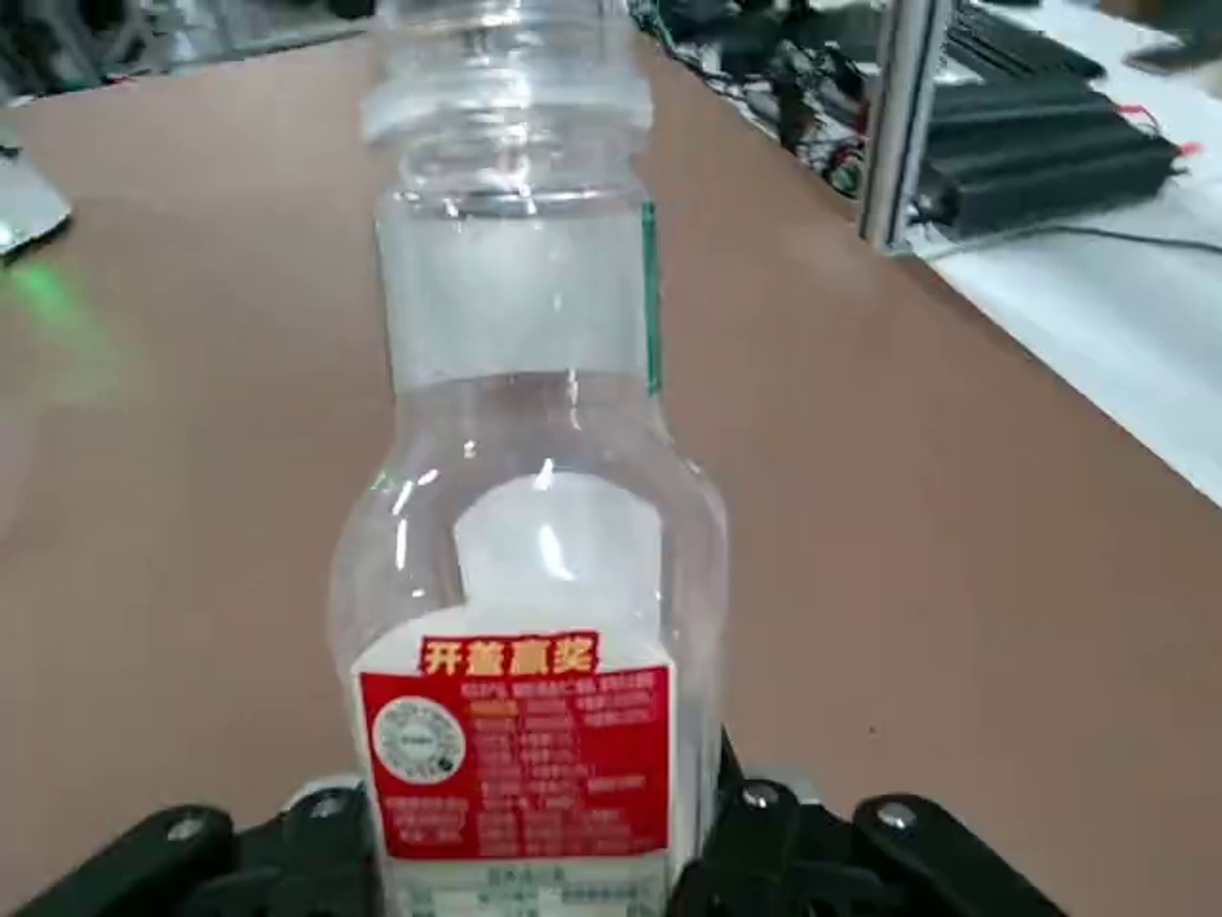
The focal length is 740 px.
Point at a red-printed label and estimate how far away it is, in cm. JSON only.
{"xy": [541, 759], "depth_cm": 9.6}
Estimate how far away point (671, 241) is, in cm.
81.3
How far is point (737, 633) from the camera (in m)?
0.471
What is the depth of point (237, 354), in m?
0.742
